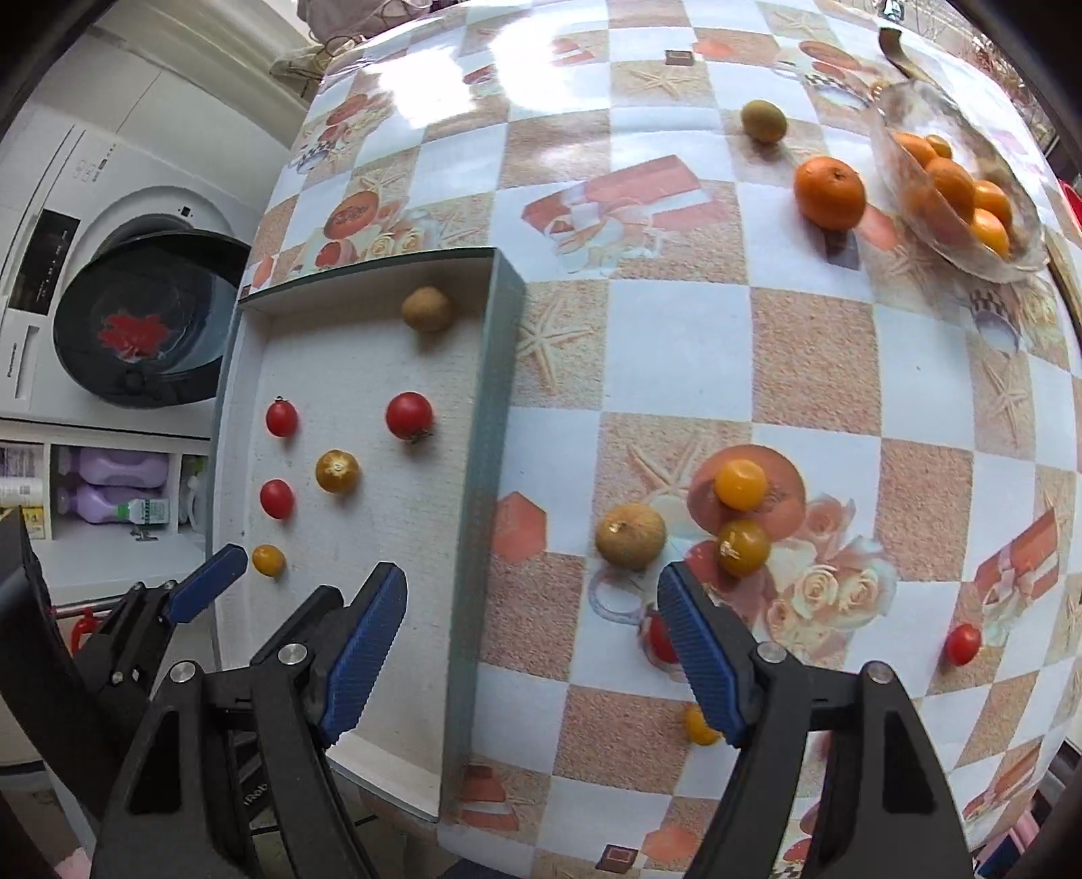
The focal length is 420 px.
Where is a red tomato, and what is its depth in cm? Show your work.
Position in the image: (411, 419)
Endpoints: (398, 395), (421, 438)
Apparent span = sqrt((421 - 398)**2 + (438 - 395)**2) = 49 px
True span ~ 2.3 cm
Distance from the camera = focal length * true span / apparent span = 420 * 2.3 / 49 = 19.7 cm
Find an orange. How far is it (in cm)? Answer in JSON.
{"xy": [828, 191], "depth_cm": 11.8}
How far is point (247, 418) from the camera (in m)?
0.25
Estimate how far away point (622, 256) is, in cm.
17.7
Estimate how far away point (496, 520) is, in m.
0.19
